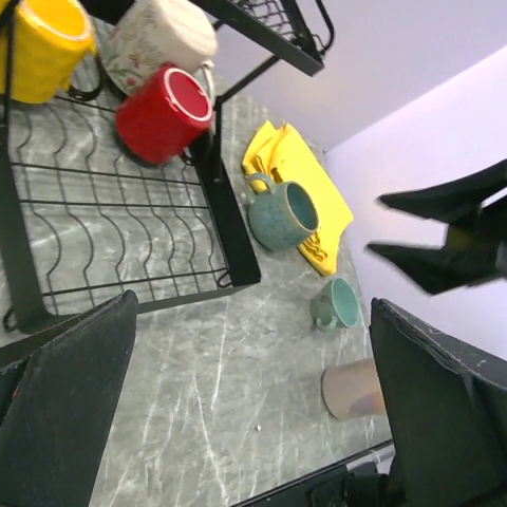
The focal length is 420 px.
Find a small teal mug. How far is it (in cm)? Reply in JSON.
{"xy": [283, 213], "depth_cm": 63.3}
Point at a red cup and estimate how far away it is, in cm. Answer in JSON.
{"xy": [168, 113], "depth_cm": 46.0}
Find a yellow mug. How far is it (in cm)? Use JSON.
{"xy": [53, 41], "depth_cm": 35.7}
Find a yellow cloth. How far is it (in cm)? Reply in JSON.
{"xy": [278, 153], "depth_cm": 77.9}
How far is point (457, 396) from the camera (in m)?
0.079
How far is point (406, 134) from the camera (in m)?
0.969
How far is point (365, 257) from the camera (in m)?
0.967
